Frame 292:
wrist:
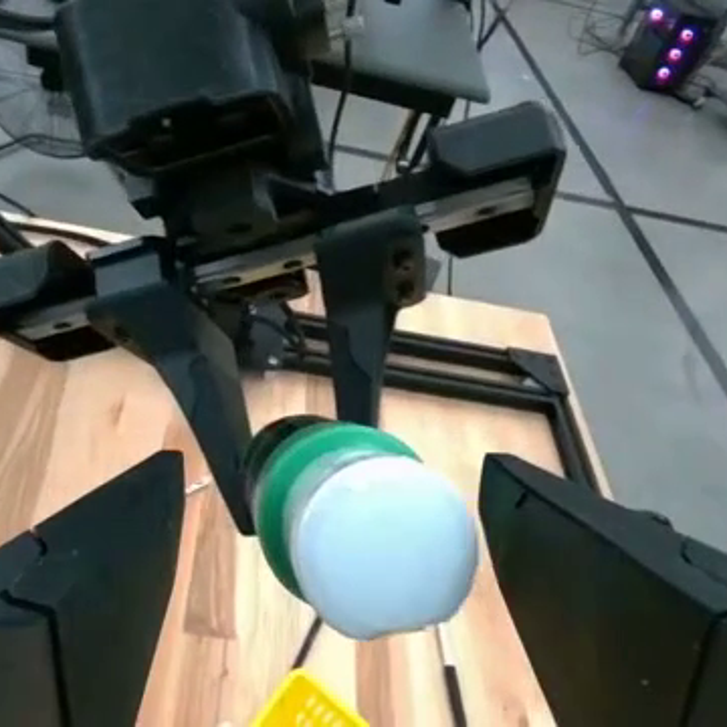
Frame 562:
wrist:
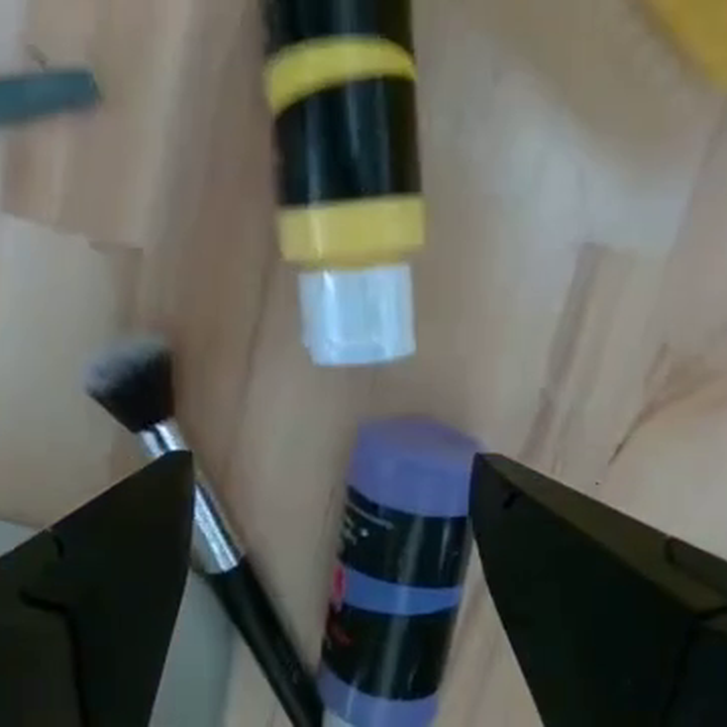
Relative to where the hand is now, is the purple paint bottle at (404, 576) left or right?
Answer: right
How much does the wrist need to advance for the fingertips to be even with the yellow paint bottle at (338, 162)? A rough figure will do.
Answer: 5 centimeters
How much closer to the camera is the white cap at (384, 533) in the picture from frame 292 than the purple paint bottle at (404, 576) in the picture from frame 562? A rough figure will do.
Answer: 6 centimeters
